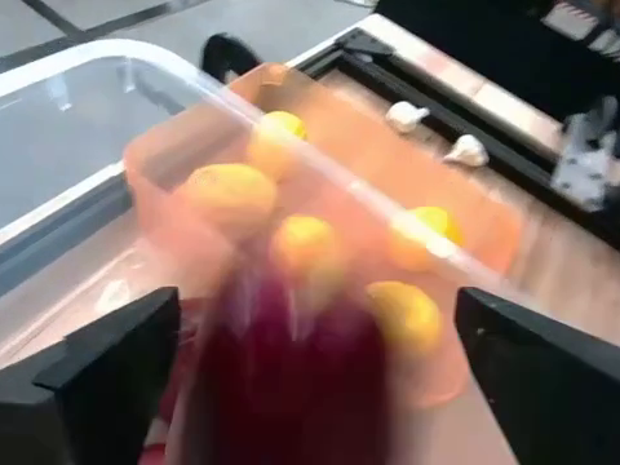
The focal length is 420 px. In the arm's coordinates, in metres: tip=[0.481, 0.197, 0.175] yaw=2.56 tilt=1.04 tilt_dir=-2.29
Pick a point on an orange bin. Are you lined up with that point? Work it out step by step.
Orange bin: pixel (385, 165)
Spot straight below the gripper: (234, 453)
Error right in the picture ≈ 0.112 m
Error up in the picture ≈ 0.229 m
Picture right, in the arm's axes = (cos(yaw), sin(yaw)) = (cos(2.56), sin(2.56)) = (-0.836, 0.549)
Picture up, in the arm's axes = (-sin(yaw), cos(yaw)) = (-0.549, -0.836)
Move = error right · picture right + error up · picture up = 0.112 · (-0.836, 0.549) + 0.229 · (-0.549, -0.836) = (-0.219, -0.130) m
Goal = tip + move = (0.481, 0.197) + (-0.219, -0.130) = (0.262, 0.067) m
Length of the move = √((-0.219)² + (-0.130)²) = 0.255 m
Lined up (within 0.02 m)? 0.255 ≥ 0.02, so no
